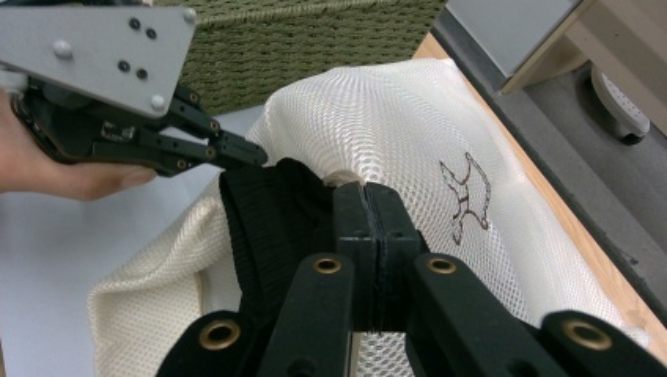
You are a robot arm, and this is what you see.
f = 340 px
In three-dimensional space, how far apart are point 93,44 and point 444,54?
That's roughly 0.493 m.
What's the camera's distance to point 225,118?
It's 0.368 m away.
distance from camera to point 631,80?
I'd estimate 1.123 m.
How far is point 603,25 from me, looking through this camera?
Looks like 1.130 m.
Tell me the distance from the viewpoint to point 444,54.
The depth is 0.521 m.
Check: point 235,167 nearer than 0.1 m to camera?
no
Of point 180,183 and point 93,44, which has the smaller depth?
I'd say point 93,44.
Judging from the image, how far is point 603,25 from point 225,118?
About 1.352 m, straight-line.
